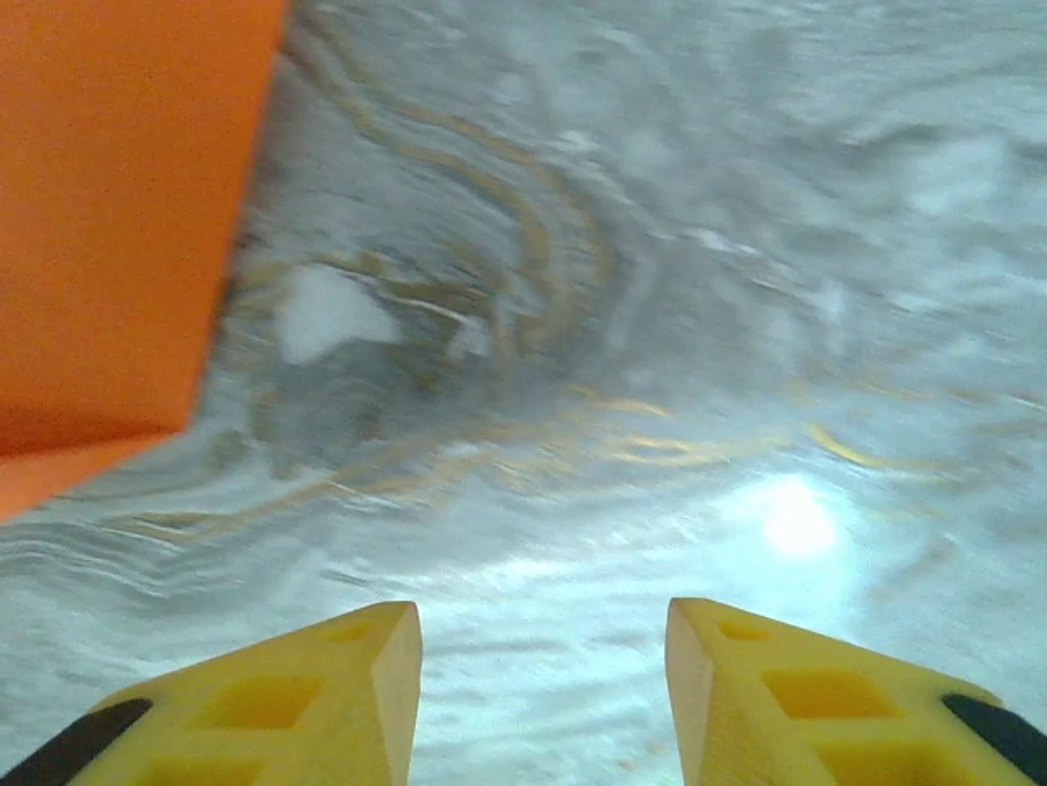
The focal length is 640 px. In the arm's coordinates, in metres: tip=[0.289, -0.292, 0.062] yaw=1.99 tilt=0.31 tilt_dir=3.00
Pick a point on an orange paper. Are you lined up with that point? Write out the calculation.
Orange paper: at (125, 230)
Going straight down, the gripper lands at: (504, 518)
Gap right in the image ≈ -0.060 m
Gap up in the image ≈ 0.059 m
Image right, in the arm's axes = (cos(yaw), sin(yaw)) = (cos(1.99), sin(1.99)) = (-0.407, 0.913)
Image up, in the arm's axes = (-sin(yaw), cos(yaw)) = (-0.913, -0.407)
Move = gap right × image right + gap up × image up = -0.060 × (-0.407, 0.913) + 0.059 × (-0.913, -0.407) = (-0.029, -0.079) m
New position = tip + move = (0.289, -0.292) + (-0.029, -0.079) = (0.260, -0.371) m
Length of the move = √((-0.029)² + (-0.079)²) = 0.084 m
Lined up (within 0.02 m)? 0.084 ≥ 0.02, so no
